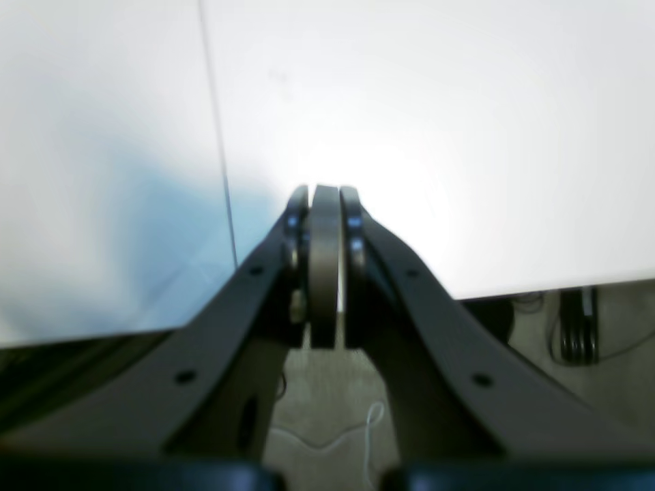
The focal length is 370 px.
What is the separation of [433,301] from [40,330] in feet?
0.69

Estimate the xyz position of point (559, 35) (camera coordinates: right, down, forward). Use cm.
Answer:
(12.7, -11.6, 20.2)

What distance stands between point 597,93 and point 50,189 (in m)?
0.30

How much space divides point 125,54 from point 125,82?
13mm

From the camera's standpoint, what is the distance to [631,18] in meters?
0.20

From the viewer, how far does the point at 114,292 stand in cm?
19.5

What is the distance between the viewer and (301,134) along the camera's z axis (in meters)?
0.20

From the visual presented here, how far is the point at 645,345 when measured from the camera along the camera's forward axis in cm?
73.5

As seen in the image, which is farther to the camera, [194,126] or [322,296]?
[194,126]

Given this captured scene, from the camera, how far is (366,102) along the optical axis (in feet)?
0.65

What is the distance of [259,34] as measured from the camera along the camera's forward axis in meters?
0.19

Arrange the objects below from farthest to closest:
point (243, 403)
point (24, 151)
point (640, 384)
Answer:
point (640, 384) > point (24, 151) > point (243, 403)

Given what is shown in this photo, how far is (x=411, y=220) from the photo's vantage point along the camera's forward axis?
0.667ft

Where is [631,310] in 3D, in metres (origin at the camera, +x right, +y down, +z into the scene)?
(0.599, 0.128, 0.723)

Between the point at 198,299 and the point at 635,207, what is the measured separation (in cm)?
25.2

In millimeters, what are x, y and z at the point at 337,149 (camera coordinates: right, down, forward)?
(5, -51, 197)

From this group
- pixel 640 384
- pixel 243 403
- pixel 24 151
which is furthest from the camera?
pixel 640 384

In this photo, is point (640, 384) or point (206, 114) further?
point (640, 384)

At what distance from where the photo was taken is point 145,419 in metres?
0.05

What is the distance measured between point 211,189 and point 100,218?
0.06 meters

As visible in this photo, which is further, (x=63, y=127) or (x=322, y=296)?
(x=63, y=127)

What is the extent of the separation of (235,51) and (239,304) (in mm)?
163

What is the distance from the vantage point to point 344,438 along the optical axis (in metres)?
0.79
